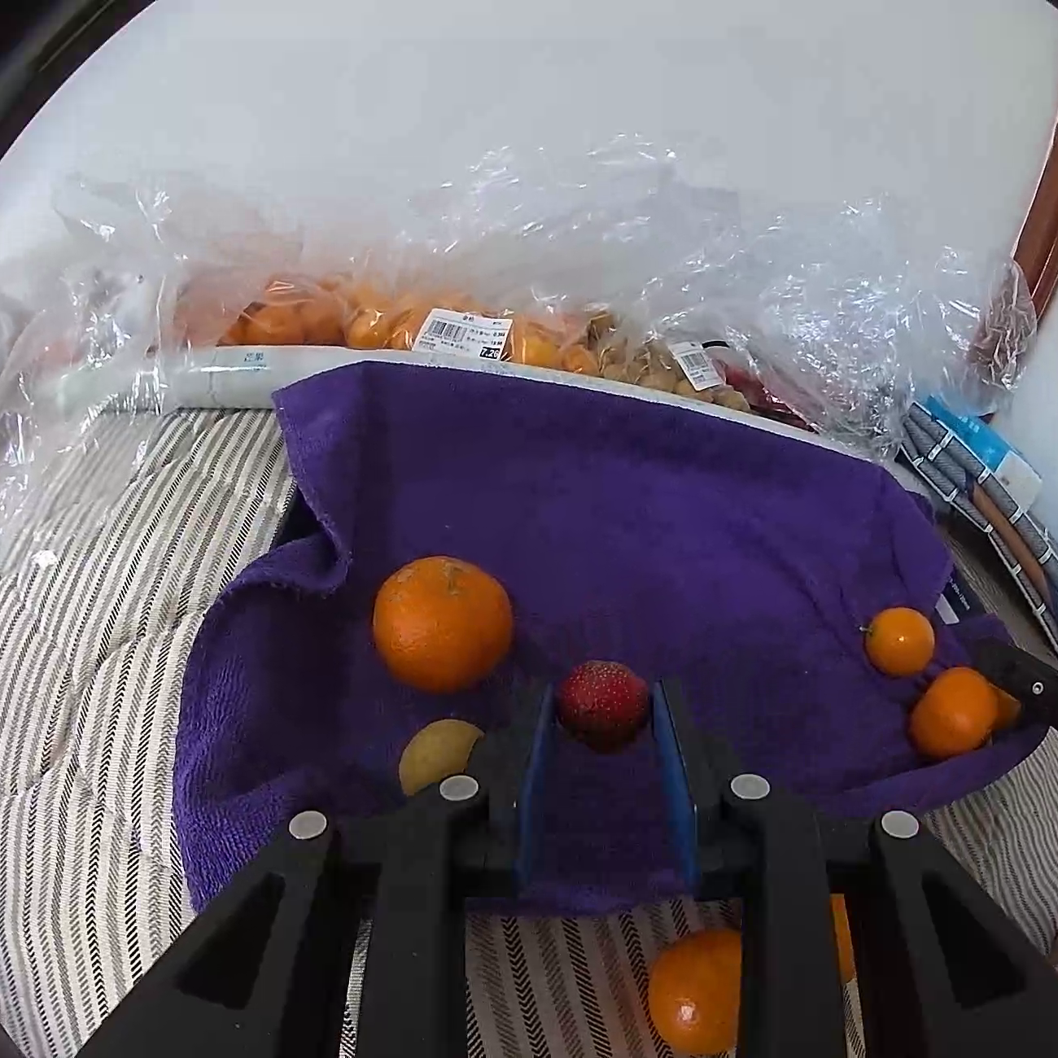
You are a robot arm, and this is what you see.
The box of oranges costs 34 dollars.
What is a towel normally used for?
A towel is normally used for drying things or wiping them clean.

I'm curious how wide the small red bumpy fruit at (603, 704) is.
To fit around the small red bumpy fruit at (603, 704), the fingers should spread 2.1 centimetres.

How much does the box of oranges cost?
The box of oranges costs 34 dollars.

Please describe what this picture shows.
A black gripper is over a purple towel with several fruits on and around it, with more fruit in clear plastic bags behind and striped fabric underneath.

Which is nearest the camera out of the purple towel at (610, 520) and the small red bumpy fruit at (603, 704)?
Between the purple towel at (610, 520) and the small red bumpy fruit at (603, 704), the one more in the foreground is the small red bumpy fruit.

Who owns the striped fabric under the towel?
I can't tell who owns the striped fabric from the photo.

